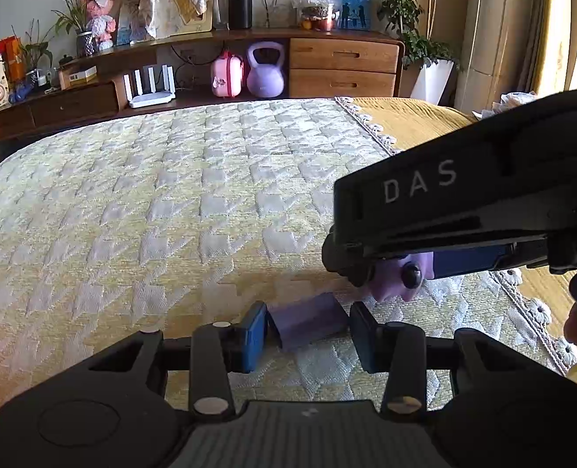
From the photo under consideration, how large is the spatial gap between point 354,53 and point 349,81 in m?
0.133

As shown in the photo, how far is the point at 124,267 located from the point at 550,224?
8.68 inches

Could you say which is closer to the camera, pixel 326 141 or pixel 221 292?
pixel 221 292

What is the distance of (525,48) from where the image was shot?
42.70 inches

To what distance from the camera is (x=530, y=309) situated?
0.529 ft

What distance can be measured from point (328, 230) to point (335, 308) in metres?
0.083

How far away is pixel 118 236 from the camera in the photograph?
0.220 meters

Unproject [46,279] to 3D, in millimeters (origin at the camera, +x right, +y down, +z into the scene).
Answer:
(-171, 32, 185)

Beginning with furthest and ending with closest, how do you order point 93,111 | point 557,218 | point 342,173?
1. point 93,111
2. point 342,173
3. point 557,218

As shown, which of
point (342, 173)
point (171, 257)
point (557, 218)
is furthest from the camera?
point (342, 173)

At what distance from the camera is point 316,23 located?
129.4 centimetres

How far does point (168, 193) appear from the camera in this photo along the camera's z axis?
26.1cm

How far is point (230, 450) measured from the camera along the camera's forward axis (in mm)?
48

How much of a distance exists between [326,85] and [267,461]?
1506mm

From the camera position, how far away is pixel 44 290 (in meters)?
0.178

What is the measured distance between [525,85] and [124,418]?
172.7 centimetres

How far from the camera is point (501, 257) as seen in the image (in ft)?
0.450

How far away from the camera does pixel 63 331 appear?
6.12 inches

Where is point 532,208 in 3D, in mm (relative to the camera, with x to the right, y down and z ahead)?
(52, -5, 56)

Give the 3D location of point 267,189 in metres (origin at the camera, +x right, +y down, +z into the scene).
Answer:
(-0.017, -0.036, 0.263)

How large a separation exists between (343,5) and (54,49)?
167.8 cm

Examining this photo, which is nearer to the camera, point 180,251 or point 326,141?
point 180,251

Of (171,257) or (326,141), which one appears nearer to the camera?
(171,257)
